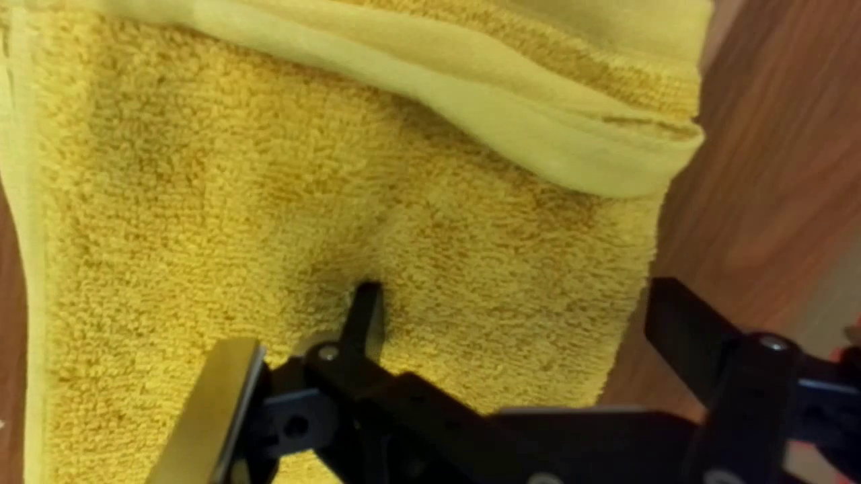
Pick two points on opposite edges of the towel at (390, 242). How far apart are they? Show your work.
Actual span ≈ 18.5 cm
Endpoints: (19, 242), (656, 242)
Span in the image = 656 − 19 = 637 px
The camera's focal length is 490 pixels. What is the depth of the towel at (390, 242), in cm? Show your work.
Depth = focal length × actual span ÷ span in the image = 490 × 18.5 ÷ 637 = 14.2 cm
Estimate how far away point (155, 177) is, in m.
0.137
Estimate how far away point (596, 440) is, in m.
0.088
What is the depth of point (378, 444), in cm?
9.5
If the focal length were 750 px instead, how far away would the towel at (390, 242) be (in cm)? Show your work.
Depth = focal length × actual span ÷ span in the image = 750 × 18.5 ÷ 637 = 21.8 cm
